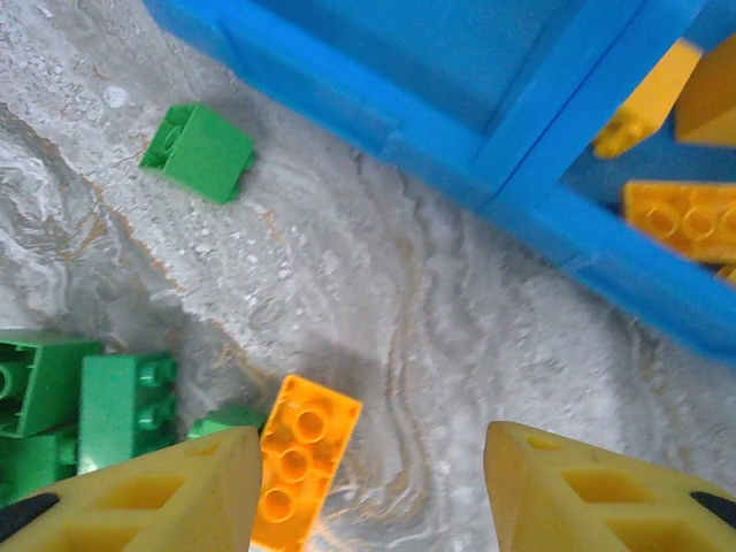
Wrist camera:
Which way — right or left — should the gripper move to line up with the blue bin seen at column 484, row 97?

right

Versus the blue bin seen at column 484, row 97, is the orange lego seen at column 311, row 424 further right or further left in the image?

left

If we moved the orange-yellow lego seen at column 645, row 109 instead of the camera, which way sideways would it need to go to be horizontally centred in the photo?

left

